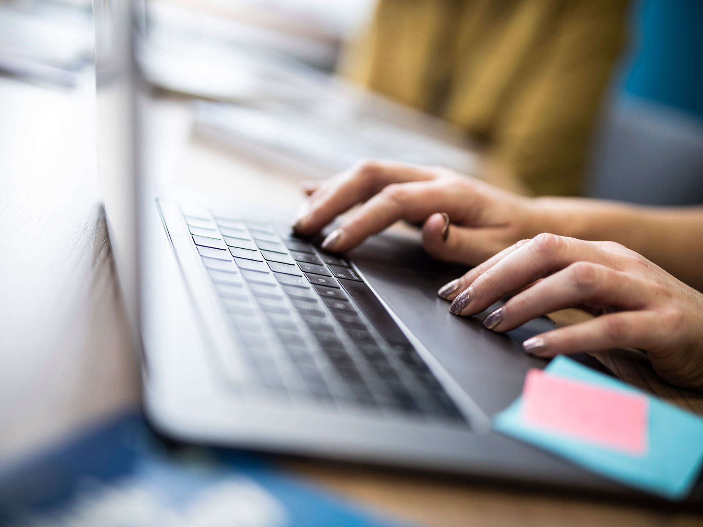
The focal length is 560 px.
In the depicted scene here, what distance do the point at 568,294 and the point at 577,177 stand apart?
126cm

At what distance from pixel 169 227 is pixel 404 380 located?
0.25 meters

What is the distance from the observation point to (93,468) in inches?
9.1

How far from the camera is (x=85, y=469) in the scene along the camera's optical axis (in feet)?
0.75

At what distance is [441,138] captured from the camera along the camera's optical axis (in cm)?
128

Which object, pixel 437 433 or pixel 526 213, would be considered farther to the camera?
pixel 526 213

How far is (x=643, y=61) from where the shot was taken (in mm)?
2057

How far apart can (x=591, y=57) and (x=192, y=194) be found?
1.28 meters

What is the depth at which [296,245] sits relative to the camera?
512 millimetres

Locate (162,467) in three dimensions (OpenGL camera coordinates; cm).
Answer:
(-8, -9, -24)

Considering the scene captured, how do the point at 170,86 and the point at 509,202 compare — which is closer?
the point at 509,202

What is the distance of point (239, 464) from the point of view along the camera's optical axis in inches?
9.7

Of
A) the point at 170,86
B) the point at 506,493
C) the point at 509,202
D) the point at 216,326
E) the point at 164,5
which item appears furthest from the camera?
the point at 164,5

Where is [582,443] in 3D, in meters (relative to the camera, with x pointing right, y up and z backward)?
(0.12, -0.10, -0.29)

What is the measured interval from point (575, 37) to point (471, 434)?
4.81 ft

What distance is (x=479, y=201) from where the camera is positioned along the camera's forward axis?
0.60 m

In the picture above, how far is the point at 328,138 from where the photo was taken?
96 centimetres

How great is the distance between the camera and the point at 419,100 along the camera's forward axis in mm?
1758

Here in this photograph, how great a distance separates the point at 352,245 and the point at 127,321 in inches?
9.5

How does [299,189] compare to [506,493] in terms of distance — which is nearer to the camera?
[506,493]

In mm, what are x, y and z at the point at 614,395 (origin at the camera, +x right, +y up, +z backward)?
(153, -77, -320)

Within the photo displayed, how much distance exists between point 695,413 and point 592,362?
7 centimetres

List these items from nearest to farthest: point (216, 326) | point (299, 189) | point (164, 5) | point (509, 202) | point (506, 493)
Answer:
point (506, 493) → point (216, 326) → point (509, 202) → point (299, 189) → point (164, 5)
